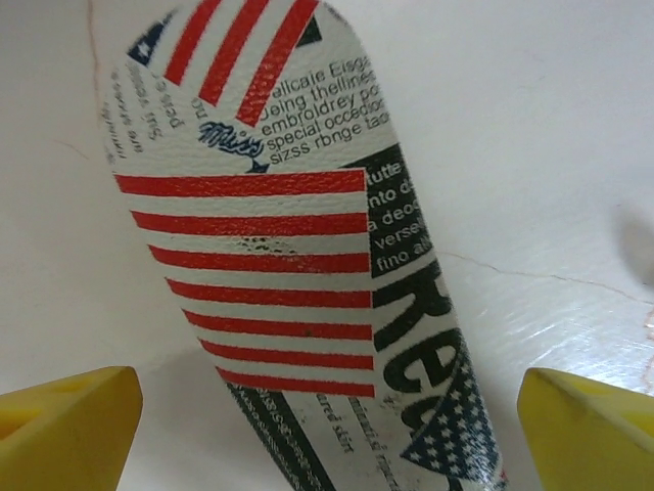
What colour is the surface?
White
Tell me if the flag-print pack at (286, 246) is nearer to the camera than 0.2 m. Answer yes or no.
Yes
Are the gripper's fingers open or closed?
The gripper's fingers are open, with a wide gap between them.
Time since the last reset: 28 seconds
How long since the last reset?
28 seconds
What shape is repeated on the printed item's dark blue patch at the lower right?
Stars
